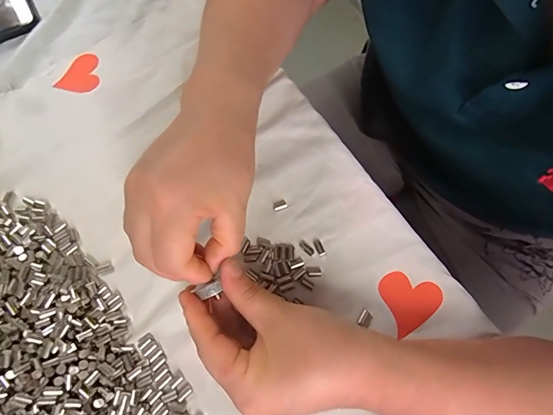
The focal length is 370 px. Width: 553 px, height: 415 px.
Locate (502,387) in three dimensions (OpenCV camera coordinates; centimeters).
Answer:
(12.4, 9.9, 20.1)

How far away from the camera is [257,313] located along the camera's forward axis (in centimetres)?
21.8

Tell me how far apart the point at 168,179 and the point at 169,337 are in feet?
0.44

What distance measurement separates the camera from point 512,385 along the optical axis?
0.20 metres

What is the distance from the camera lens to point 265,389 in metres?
0.19

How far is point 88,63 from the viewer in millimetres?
355

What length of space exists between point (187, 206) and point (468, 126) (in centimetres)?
20.0

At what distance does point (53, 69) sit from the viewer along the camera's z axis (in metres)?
0.35

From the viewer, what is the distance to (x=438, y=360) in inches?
8.13

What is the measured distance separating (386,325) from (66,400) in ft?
0.73

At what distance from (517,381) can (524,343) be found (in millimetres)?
38

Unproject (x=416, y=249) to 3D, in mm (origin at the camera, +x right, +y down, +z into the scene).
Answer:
(108, 32, 282)

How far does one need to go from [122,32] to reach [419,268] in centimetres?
34.9

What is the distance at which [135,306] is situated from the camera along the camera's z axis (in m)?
0.28

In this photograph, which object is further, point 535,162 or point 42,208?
point 42,208

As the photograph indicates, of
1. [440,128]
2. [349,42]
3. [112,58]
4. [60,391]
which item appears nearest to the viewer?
[60,391]

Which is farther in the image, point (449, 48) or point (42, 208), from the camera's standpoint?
point (42, 208)

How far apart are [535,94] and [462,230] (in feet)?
0.85

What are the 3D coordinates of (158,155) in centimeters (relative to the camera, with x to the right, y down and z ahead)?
(-6.9, -3.1, 21.7)

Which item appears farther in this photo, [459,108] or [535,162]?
[459,108]

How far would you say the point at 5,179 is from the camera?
1.048 ft

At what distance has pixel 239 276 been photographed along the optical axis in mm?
231

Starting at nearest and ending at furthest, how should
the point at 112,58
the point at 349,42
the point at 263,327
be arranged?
the point at 263,327, the point at 112,58, the point at 349,42
